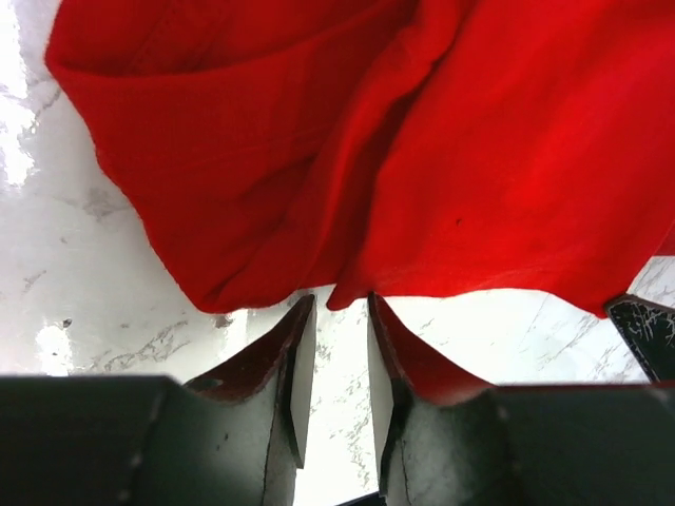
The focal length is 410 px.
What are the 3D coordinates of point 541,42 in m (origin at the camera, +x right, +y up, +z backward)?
(0.057, 0.061, -0.117)

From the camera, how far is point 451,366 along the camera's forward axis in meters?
0.087

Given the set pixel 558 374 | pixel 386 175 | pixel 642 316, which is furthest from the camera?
pixel 558 374

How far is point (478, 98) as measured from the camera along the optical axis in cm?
11.9

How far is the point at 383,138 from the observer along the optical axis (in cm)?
12.1

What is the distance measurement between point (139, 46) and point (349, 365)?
0.470 ft

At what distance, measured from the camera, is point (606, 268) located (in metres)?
0.188

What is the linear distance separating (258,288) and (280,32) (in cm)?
7.2

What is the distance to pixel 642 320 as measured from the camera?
7.47 inches

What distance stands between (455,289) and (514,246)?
29 millimetres

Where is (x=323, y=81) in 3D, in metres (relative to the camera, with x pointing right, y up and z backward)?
(-0.005, 0.045, -0.108)

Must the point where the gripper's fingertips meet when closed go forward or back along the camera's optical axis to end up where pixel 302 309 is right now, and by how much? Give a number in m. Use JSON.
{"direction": "back", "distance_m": 0.020}

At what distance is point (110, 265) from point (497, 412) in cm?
11.4

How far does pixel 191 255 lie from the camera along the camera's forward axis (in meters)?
0.120

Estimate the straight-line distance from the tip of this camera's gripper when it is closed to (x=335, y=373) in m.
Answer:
0.049

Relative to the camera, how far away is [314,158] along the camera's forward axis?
12.0 cm

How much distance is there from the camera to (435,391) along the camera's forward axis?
0.232 feet

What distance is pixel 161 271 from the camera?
0.123m

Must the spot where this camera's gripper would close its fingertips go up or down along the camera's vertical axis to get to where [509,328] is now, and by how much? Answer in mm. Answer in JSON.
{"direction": "down", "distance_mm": 22}

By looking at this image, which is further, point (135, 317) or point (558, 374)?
point (558, 374)

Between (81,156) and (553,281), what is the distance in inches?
7.49

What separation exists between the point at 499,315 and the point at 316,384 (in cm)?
10.2

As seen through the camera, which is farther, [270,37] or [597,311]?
[597,311]

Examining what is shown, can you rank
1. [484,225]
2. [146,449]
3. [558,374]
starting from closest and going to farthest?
1. [146,449]
2. [484,225]
3. [558,374]

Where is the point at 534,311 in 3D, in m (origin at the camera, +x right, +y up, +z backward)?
(0.106, -0.031, -0.228)

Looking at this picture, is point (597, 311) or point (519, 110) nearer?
point (519, 110)

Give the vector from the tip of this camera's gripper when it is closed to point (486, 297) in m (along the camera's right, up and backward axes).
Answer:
(0.071, -0.002, -0.051)
